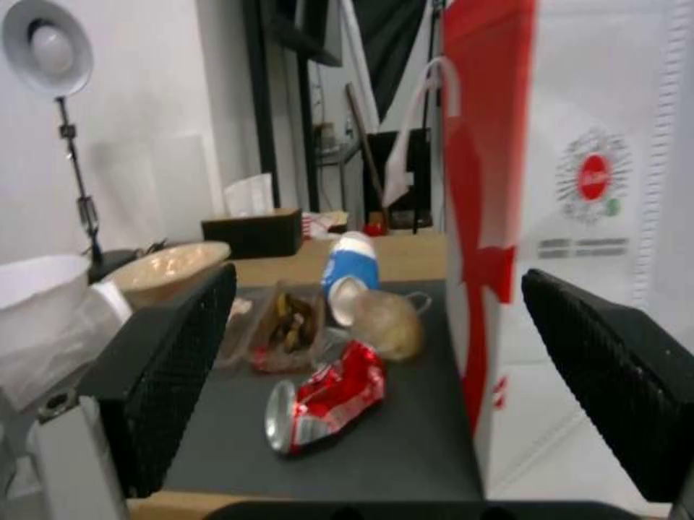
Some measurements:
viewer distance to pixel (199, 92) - 87.9 cm
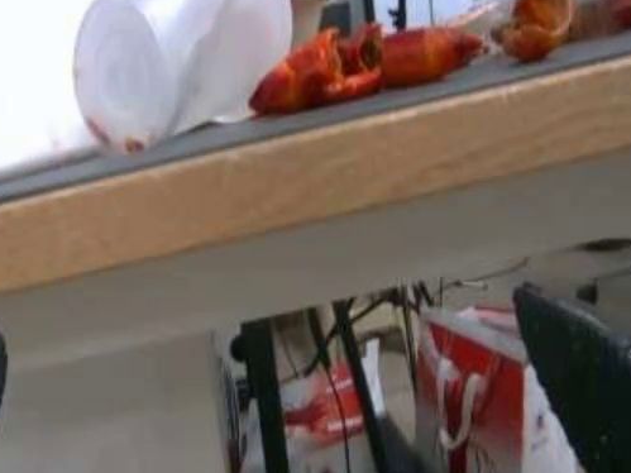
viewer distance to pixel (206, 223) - 19.5 cm
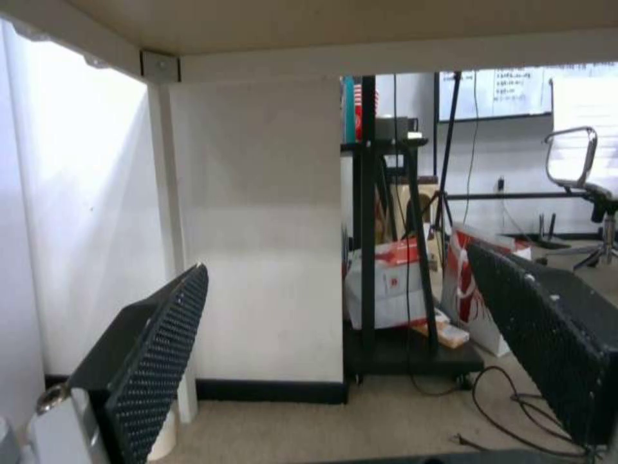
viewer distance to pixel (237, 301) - 90.0 cm
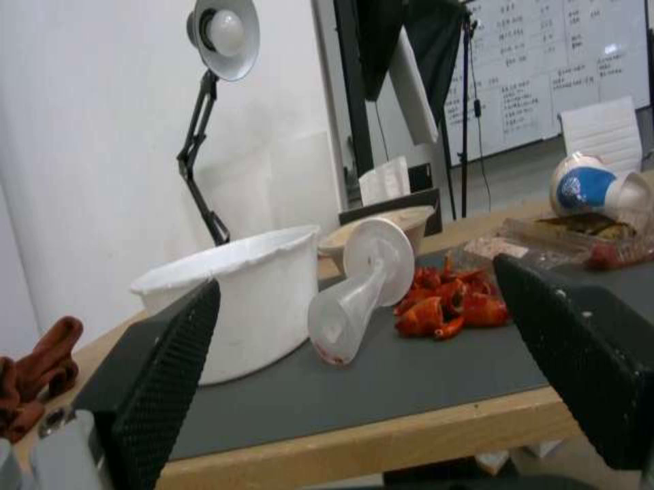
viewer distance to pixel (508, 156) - 279.1 cm
